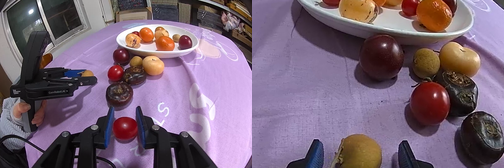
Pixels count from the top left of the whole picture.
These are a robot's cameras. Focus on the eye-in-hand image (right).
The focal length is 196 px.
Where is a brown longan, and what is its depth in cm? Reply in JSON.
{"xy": [360, 158], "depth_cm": 10.6}
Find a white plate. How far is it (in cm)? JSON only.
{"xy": [463, 32], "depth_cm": 19.0}
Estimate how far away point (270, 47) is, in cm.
19.6
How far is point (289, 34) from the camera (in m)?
0.215
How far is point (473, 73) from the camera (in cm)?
17.5
